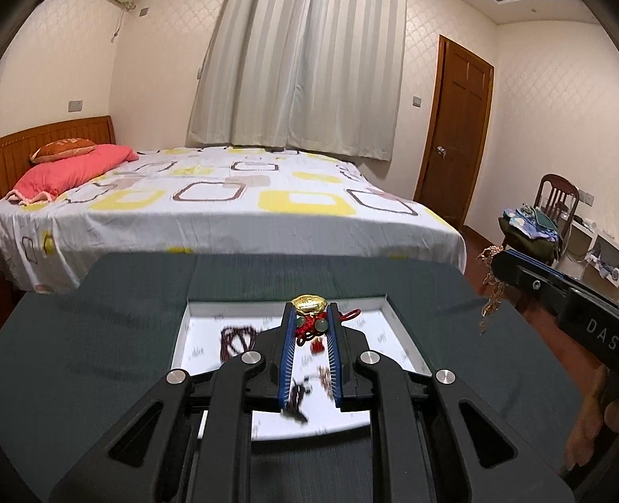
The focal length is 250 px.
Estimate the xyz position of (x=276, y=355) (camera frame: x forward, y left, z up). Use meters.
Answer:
(0.081, 0.012, -0.037)

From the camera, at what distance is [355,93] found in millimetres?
1611

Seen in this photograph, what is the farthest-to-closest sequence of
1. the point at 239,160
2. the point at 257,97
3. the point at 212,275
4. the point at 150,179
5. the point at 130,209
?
the point at 257,97, the point at 239,160, the point at 150,179, the point at 130,209, the point at 212,275

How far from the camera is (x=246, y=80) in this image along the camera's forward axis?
56.91 inches

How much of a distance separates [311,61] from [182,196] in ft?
5.087

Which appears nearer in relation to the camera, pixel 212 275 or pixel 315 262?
pixel 212 275

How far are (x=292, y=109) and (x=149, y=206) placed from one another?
4.888ft

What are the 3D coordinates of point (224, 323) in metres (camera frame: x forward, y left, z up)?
(0.347, 0.130, -0.110)

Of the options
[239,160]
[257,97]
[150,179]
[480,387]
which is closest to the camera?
[480,387]

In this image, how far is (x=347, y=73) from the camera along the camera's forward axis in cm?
152.7

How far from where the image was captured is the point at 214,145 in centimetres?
170.4

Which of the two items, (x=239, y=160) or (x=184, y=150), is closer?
(x=239, y=160)

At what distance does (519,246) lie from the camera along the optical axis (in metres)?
1.185

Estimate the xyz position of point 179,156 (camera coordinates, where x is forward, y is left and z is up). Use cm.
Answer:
(132.4, 83.2, 60.3)

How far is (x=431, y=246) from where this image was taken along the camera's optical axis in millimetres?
668

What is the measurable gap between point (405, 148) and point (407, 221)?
1.680m

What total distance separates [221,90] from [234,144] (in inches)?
18.33

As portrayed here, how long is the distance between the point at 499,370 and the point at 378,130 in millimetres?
1946

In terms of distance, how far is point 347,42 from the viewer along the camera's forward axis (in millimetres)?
1393

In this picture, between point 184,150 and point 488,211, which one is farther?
point 488,211

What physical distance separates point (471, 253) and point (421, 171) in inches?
37.12

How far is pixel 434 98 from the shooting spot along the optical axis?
174.1cm

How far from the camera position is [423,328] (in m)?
0.384
